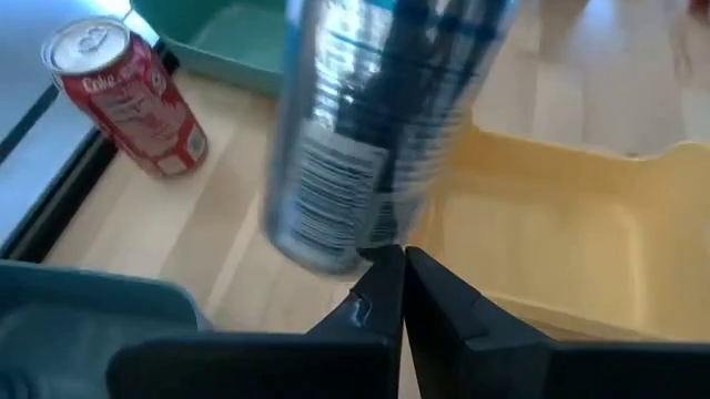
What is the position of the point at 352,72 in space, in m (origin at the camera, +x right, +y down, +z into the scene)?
(-0.001, -0.032, 0.087)

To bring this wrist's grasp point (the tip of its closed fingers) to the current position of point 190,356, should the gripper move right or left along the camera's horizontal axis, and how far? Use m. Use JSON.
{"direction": "left", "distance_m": 0.027}

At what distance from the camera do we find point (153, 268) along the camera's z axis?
0.291 meters

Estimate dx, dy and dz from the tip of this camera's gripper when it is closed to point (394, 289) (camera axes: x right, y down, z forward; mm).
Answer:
(-2, -1, -34)

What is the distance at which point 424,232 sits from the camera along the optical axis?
299mm

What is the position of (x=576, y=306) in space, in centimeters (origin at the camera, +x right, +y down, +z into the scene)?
(16.6, 7.9, 27.1)

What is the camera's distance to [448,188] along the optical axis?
1.042ft

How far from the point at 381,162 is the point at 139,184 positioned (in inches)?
12.12

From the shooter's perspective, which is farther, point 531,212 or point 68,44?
point 531,212

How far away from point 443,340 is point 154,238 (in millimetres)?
303

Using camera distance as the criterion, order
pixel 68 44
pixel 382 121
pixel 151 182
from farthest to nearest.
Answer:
pixel 151 182 → pixel 68 44 → pixel 382 121

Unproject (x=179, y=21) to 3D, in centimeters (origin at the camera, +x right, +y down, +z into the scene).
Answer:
(-18.8, -19.1, 37.4)

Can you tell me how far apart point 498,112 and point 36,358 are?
1.438 ft

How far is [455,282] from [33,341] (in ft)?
1.083

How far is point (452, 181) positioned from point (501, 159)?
4.5 centimetres

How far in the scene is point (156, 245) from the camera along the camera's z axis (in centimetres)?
30.0

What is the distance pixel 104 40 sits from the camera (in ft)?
0.772

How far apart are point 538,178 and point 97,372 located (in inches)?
14.78

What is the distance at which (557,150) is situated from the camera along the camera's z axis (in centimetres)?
28.1

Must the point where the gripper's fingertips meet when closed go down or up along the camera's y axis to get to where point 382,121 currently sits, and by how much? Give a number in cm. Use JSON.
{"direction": "up", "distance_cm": 4.0}

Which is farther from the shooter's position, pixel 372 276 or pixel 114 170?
pixel 114 170

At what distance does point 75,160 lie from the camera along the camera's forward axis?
319 millimetres

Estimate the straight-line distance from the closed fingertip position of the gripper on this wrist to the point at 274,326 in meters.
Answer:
0.192

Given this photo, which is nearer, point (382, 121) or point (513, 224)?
point (382, 121)

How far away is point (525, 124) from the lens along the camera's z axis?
352 mm

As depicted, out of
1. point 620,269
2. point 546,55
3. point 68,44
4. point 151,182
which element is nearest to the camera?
point 68,44

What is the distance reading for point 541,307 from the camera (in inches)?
7.85
